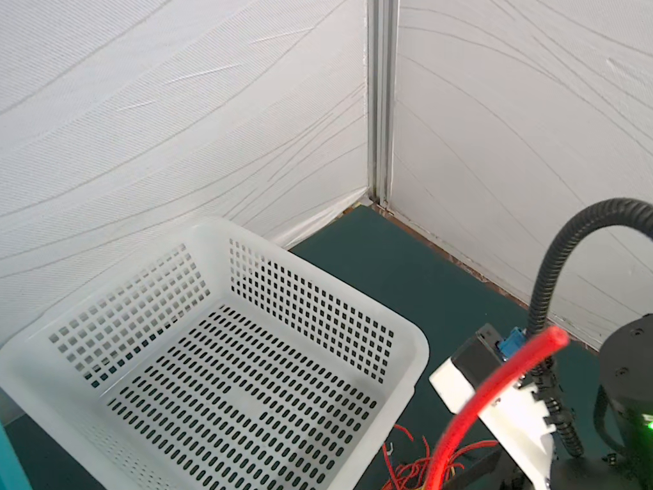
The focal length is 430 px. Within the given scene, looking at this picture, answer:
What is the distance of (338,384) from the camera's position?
20.36 inches

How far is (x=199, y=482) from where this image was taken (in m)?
0.46

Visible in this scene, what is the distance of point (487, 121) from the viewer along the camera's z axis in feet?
1.87

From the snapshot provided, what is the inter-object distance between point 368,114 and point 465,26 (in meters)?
0.22

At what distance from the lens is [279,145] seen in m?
0.63

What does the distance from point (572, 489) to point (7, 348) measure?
502 millimetres

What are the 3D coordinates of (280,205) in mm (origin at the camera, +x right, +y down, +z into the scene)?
(-61, -53, 685)

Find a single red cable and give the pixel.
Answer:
[473, 407]

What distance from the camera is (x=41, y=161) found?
46.0cm

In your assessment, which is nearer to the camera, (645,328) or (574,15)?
(645,328)

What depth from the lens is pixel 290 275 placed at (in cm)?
53.7

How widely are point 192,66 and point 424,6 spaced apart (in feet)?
0.99

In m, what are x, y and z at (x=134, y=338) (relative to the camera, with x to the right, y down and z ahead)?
(-0.217, 0.105, 0.557)

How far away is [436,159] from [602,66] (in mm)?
283

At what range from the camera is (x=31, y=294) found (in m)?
0.51

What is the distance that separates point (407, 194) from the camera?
2.522ft

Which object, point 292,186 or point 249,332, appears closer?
point 249,332

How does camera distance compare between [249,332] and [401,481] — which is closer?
[401,481]
